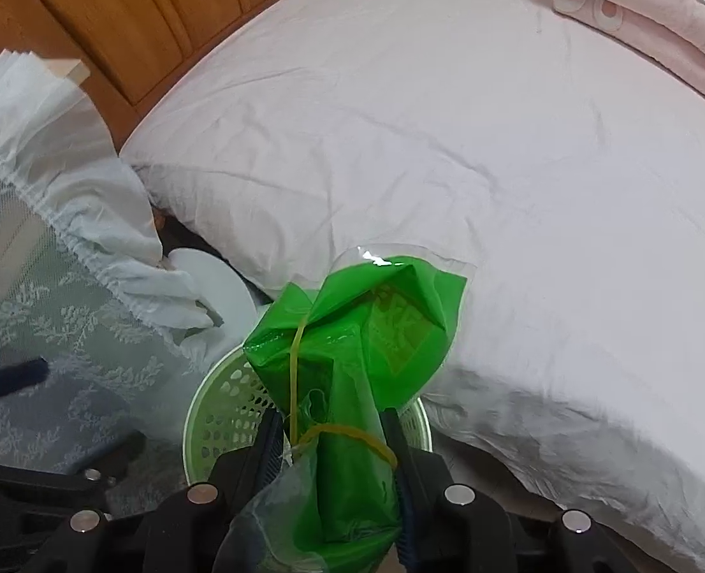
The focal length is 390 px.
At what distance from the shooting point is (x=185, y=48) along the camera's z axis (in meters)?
0.655

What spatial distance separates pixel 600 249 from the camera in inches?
17.19

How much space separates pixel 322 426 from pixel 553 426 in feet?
1.347

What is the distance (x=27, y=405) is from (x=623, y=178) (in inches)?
32.64

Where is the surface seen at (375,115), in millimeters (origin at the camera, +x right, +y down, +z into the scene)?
(37, -261, 559)

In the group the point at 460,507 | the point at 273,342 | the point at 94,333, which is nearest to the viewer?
the point at 460,507

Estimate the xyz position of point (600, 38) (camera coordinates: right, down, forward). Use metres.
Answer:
(0.571, -0.580, 0.632)

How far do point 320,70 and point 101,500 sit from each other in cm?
68.4

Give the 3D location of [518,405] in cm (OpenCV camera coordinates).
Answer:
(19.1, 13.0, 40.5)

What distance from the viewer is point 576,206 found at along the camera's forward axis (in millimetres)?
466

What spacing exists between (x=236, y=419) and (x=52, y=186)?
355 mm

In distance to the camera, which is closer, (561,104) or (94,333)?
(94,333)

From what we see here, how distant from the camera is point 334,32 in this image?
0.669 meters

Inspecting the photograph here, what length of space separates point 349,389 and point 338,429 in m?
0.011

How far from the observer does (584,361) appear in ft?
1.258

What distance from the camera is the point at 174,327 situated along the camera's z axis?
0.387 meters

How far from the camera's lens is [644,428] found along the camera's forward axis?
0.342 m

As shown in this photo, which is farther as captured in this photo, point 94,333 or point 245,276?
point 245,276

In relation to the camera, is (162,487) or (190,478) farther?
(162,487)

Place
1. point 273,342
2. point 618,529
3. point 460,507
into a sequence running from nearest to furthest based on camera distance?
point 460,507 → point 273,342 → point 618,529

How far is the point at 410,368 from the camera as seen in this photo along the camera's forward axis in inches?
4.50

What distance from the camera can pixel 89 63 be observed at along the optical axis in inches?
20.19

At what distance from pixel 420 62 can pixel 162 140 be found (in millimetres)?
473
